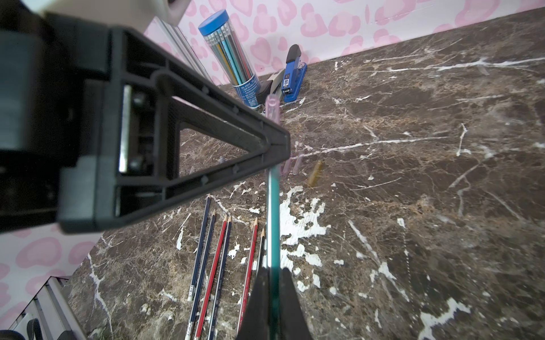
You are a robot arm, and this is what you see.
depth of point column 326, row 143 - 34.8 cm
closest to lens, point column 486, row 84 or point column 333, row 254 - point column 333, row 254
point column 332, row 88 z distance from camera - 43.1 cm
